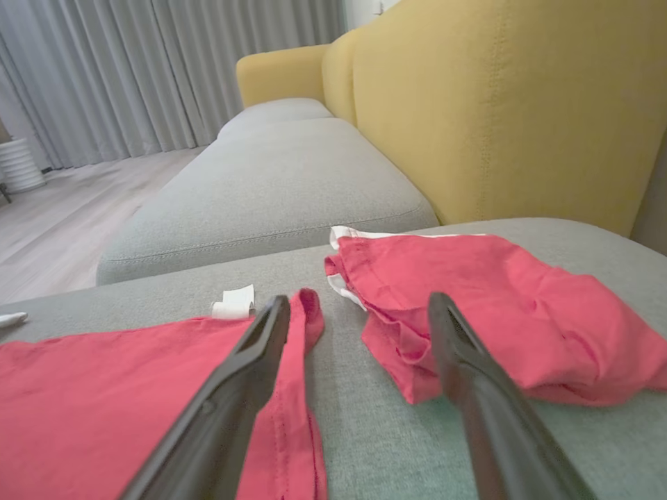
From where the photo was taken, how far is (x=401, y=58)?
0.734 meters

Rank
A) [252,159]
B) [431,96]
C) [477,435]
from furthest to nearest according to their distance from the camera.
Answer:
[252,159] > [431,96] > [477,435]

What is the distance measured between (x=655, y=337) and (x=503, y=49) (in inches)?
15.03

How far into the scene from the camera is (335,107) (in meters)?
1.840

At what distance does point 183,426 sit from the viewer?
0.064 metres

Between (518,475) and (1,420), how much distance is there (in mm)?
265

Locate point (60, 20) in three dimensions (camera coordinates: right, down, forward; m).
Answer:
(-2.218, -1.869, 2.925)

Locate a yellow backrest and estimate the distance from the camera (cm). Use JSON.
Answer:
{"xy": [499, 105], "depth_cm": 43.8}

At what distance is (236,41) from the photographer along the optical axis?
10.257 feet

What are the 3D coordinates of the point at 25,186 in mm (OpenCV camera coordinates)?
(-2345, -483, 2702)

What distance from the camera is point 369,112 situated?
3.780 feet

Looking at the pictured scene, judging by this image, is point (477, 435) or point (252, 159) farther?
point (252, 159)

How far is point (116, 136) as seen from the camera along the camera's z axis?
3342mm

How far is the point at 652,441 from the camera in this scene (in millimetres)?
138

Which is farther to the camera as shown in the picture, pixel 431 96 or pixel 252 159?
pixel 252 159

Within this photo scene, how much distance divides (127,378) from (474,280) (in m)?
0.229

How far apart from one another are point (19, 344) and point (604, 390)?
14.59 inches

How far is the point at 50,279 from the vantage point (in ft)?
4.153
